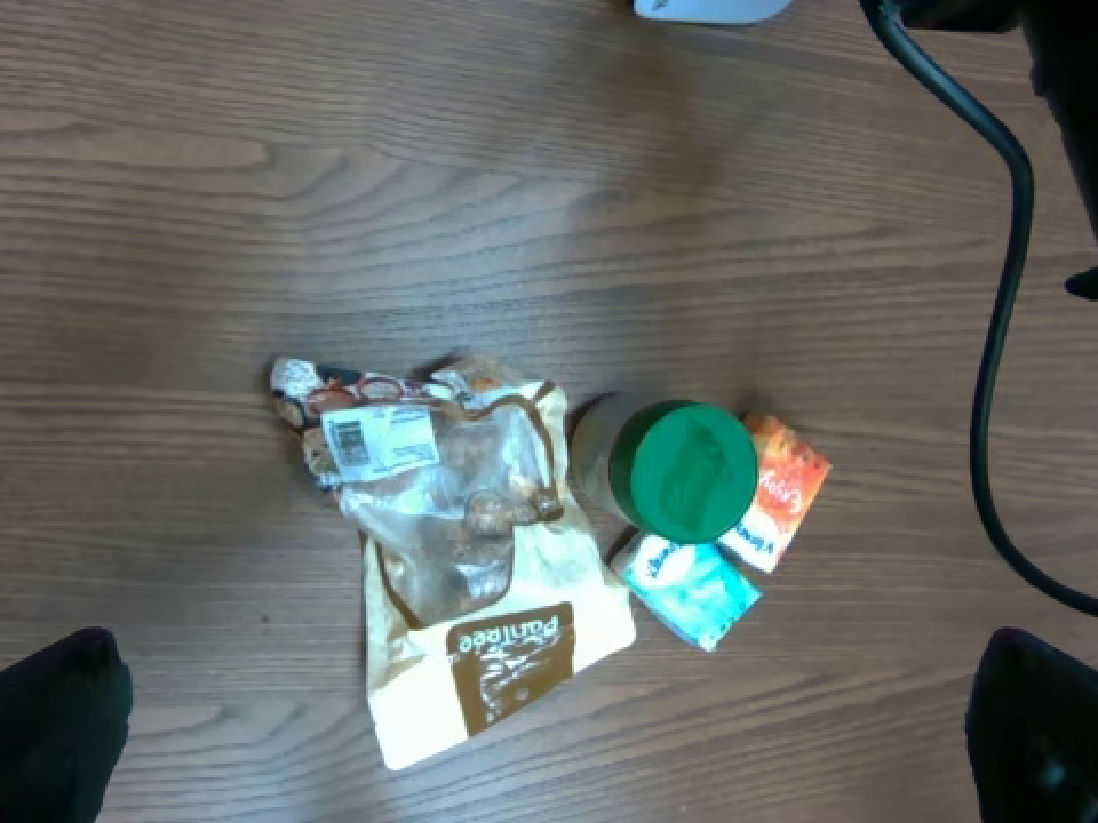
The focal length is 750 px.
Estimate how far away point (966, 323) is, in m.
0.47
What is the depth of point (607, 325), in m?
0.41
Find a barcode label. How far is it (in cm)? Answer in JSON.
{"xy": [378, 435], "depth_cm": 34.6}
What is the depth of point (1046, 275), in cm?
48.5
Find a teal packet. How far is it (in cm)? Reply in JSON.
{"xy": [694, 590], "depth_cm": 40.8}
